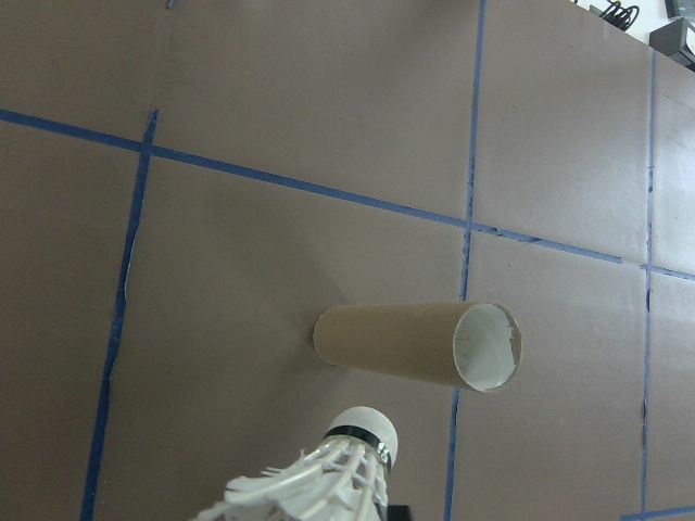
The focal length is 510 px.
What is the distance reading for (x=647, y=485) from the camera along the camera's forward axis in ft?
2.017

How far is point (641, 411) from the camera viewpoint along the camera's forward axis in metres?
0.623

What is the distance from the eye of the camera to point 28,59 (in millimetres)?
372

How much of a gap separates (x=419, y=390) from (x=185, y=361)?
0.221m

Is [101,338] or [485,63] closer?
[101,338]

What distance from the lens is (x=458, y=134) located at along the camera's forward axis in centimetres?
53.8

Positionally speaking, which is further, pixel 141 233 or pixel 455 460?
pixel 455 460

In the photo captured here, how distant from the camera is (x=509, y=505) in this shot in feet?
1.695

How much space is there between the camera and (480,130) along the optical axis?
553mm

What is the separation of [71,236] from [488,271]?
38.9cm

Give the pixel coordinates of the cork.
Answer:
(364, 429)

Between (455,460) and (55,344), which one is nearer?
(55,344)

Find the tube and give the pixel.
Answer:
(413, 345)

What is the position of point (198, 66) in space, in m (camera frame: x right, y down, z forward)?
(-0.125, -0.171, 0.428)

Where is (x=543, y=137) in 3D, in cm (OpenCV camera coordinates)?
(22.8, -15.5, 59.5)

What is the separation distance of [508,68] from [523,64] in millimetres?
27

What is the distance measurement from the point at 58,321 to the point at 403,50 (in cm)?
40.0

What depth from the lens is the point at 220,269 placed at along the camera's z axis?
417 millimetres

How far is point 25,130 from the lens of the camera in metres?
0.366
